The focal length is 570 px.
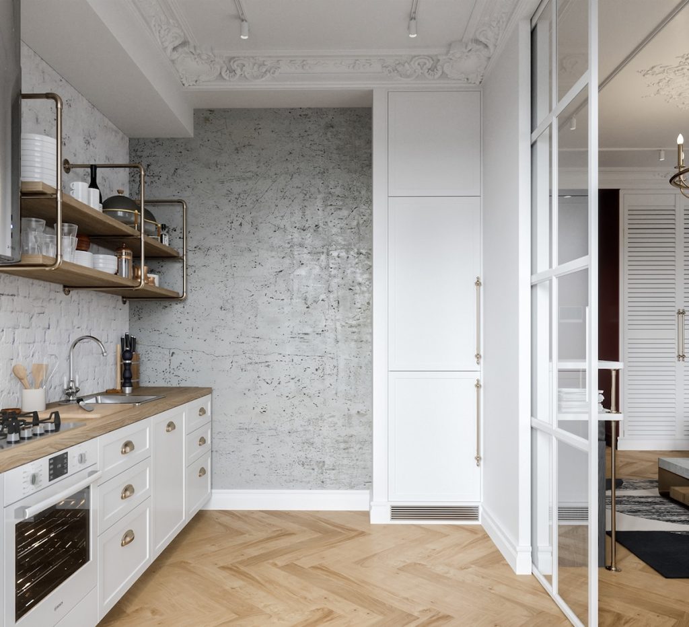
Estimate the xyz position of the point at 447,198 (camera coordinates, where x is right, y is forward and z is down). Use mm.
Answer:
(638, 3549, -718)

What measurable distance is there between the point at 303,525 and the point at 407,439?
82cm

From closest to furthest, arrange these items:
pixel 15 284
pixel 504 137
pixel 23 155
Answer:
pixel 23 155 < pixel 15 284 < pixel 504 137

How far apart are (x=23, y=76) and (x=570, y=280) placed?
8.42 feet

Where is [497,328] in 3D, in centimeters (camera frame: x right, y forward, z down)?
(85, 316, 8)

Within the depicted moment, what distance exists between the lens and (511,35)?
293cm

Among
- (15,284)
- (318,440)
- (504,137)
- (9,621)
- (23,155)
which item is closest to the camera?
(9,621)

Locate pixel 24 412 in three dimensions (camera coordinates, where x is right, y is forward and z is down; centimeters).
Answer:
(-134, 238, 41)

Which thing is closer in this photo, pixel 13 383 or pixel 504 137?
pixel 13 383

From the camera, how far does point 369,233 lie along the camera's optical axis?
3795mm

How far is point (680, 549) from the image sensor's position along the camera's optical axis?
3047 millimetres

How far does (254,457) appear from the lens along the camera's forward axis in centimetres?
378

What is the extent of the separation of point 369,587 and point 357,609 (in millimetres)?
210

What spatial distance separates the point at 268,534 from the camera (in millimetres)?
3303

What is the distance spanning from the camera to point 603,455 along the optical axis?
7.92ft

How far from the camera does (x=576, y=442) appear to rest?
86.9 inches

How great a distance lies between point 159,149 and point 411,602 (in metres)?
3.14

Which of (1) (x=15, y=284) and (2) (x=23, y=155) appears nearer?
(2) (x=23, y=155)

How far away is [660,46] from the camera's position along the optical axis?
11.0 feet

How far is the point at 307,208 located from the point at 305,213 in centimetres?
4

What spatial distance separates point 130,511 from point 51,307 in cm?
111

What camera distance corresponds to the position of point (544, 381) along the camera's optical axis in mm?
2586

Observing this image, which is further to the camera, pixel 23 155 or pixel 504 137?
pixel 504 137
